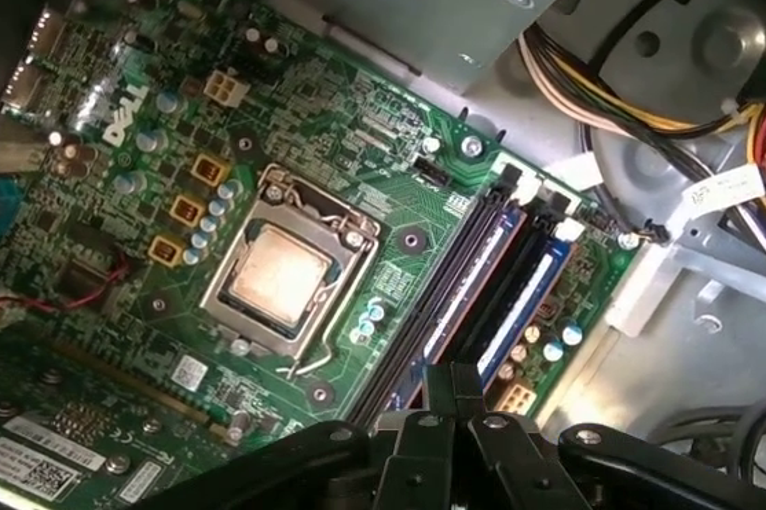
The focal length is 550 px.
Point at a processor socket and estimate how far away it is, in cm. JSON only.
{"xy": [300, 255], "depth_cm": 21.1}
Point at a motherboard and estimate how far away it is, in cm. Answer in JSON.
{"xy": [257, 233], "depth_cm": 21.1}
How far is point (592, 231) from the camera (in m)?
0.21
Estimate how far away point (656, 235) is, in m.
0.21
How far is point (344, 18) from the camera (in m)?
0.20
